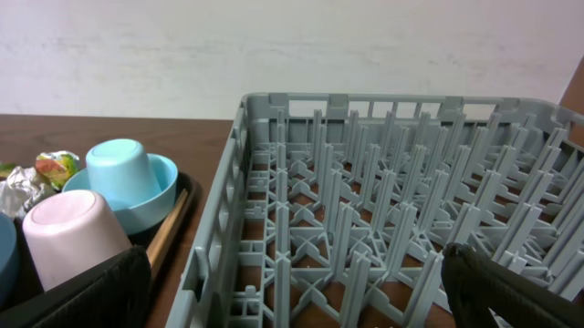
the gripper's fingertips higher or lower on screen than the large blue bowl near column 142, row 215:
Lower.
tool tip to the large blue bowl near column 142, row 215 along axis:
19 cm.
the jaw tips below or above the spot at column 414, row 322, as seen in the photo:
Above.
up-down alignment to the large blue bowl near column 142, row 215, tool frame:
11 cm down.
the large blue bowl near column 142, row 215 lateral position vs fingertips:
16 cm left.
